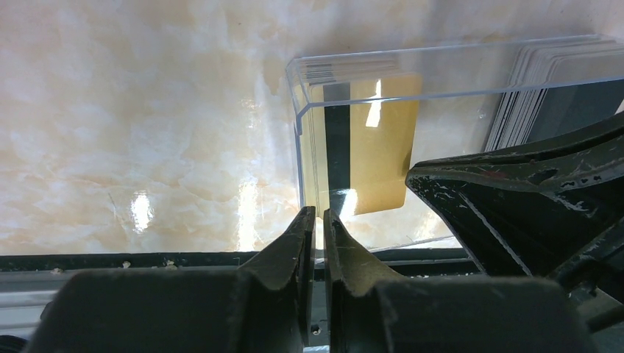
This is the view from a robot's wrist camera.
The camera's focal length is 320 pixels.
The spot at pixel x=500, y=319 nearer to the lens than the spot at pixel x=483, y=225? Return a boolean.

True

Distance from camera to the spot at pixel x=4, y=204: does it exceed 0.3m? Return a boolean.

False

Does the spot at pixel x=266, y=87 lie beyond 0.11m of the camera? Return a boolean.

True

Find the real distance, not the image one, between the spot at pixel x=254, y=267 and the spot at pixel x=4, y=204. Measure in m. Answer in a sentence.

The spot at pixel x=254, y=267 and the spot at pixel x=4, y=204 sit about 0.207m from each other.

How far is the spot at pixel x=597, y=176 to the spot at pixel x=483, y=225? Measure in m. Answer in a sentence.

The real-world distance between the spot at pixel x=597, y=176 and the spot at pixel x=483, y=225 is approximately 0.055m.

